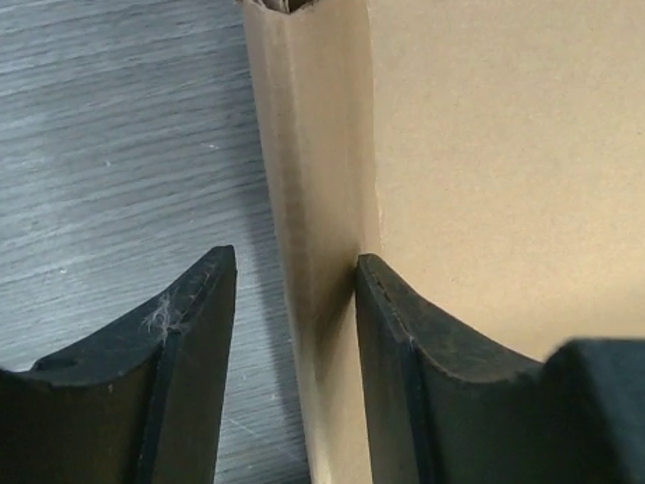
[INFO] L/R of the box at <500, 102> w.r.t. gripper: right
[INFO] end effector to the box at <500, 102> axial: 5.9 cm
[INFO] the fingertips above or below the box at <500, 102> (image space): below
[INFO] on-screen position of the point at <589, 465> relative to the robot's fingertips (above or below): below
